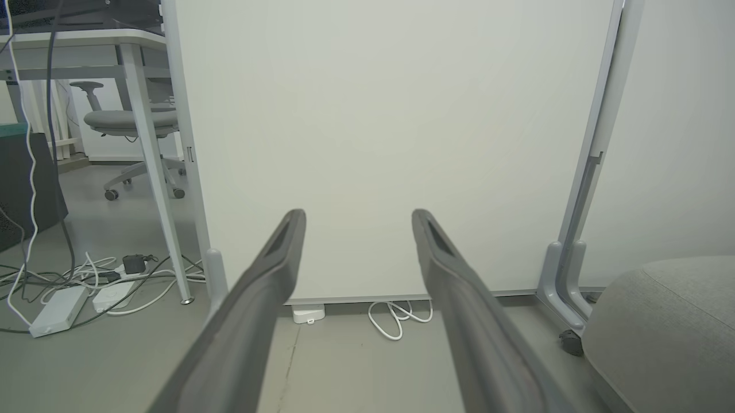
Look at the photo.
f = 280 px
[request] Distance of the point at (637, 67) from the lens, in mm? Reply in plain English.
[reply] Depth: 664 mm.
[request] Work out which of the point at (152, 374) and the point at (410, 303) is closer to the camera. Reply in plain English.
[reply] The point at (152, 374), it seems.
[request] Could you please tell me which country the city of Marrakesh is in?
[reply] Morocco
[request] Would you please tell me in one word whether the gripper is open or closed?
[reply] Open
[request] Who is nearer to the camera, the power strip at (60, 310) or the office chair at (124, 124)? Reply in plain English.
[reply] The power strip is nearer.
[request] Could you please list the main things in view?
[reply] White panel, table, office chair, cables, power strips, grey upholstered seat
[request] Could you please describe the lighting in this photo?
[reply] Bright and fairly even
